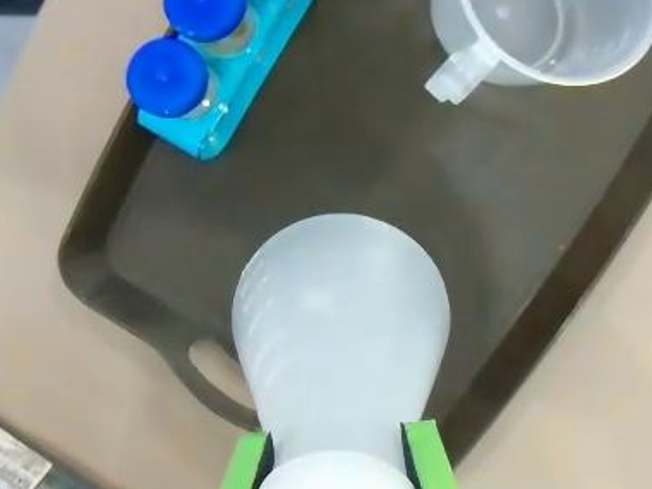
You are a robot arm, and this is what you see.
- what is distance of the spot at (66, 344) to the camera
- 40.6 cm
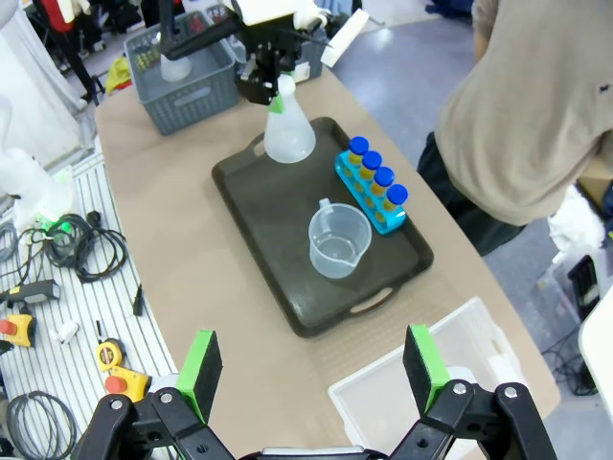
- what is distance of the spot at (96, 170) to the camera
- 87.3 cm
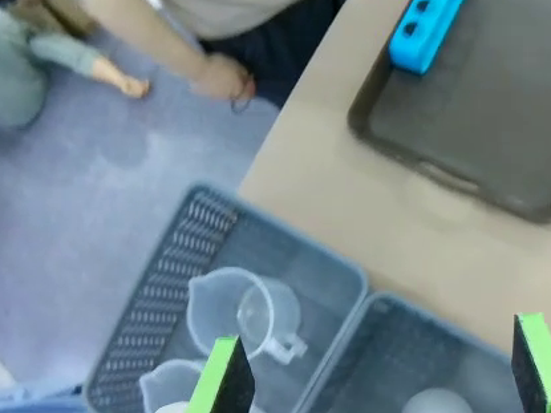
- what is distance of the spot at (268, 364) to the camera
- 56.8 cm
